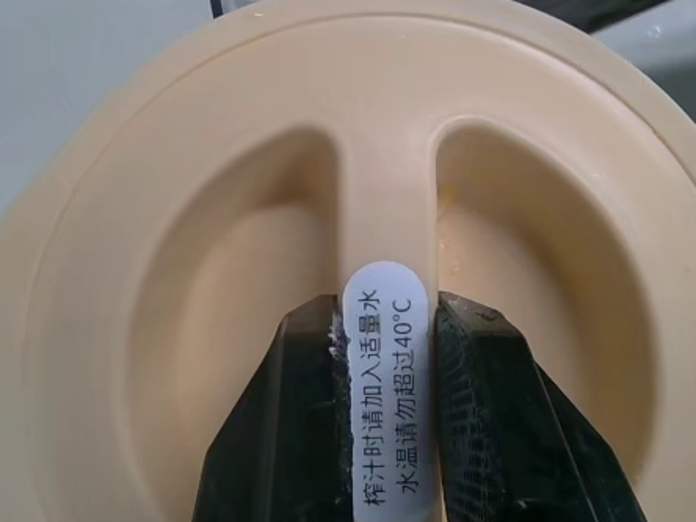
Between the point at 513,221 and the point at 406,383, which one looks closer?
the point at 406,383

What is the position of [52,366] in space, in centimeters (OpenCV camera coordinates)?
(-4.6, 1.6, 9.4)

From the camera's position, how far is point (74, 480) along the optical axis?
0.09 meters

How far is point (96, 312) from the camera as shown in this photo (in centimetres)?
9.6

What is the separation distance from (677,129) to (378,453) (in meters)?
0.07

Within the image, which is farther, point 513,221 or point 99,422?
point 513,221

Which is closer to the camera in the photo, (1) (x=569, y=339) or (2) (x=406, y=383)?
(2) (x=406, y=383)

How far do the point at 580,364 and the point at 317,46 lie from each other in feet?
0.24

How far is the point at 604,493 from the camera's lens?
63mm

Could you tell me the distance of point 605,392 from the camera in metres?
0.11

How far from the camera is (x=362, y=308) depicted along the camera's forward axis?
9.2 cm

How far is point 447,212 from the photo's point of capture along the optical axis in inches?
4.55

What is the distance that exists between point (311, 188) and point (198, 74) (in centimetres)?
2.8

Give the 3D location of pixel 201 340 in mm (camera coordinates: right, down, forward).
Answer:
(-26, 14, 110)

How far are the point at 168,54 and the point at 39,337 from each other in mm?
53

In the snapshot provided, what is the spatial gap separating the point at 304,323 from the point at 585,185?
0.169 feet

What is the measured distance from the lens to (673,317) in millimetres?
99

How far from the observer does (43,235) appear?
98 millimetres

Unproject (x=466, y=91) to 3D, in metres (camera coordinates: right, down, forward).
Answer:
(0.020, -0.028, 0.103)

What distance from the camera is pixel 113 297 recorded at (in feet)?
0.32

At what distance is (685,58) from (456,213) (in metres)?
0.22
